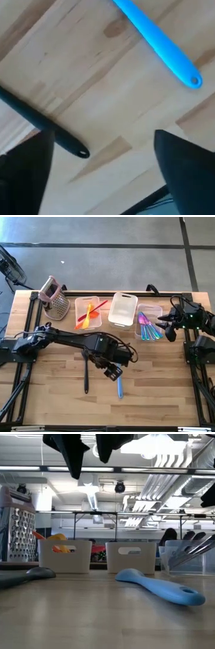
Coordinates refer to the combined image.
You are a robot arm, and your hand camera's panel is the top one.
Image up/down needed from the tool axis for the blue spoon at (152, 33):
up
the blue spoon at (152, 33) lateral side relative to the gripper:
right
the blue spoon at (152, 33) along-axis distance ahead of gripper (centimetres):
13.9
